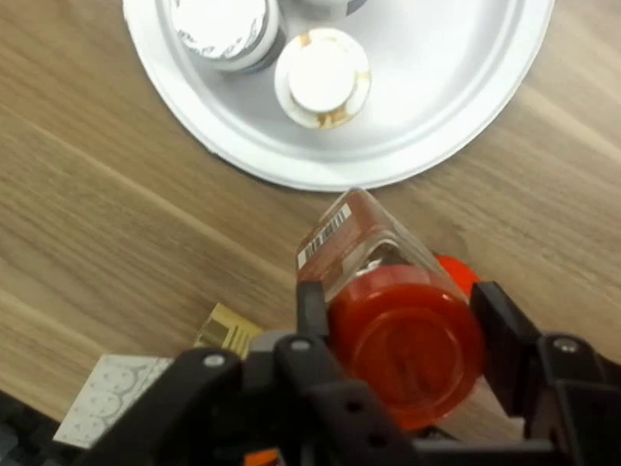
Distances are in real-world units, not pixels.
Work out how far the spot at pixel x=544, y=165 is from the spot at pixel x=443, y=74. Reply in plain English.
Straight-line distance, the spot at pixel x=544, y=165 to the spot at pixel x=443, y=74: 7.8 cm.
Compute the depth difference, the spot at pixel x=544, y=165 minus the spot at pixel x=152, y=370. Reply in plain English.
Seen from the camera, the spot at pixel x=544, y=165 lies further off than the spot at pixel x=152, y=370 by about 5.1 cm.
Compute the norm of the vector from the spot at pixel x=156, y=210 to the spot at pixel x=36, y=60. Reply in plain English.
In the real scene, the spot at pixel x=156, y=210 and the spot at pixel x=36, y=60 are separated by 10.7 cm, point to point.
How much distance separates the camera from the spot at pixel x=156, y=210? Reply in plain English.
The depth of the spot at pixel x=156, y=210 is 33.9 cm.
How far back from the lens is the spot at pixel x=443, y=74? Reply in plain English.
The camera's distance to the spot at pixel x=443, y=74 comes out to 31.1 cm.
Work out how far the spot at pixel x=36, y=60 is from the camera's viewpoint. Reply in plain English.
The spot at pixel x=36, y=60 lies at roughly 32.0 cm from the camera.
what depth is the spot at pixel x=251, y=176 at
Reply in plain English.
Measured from the camera, the spot at pixel x=251, y=176 is 33.2 cm away.
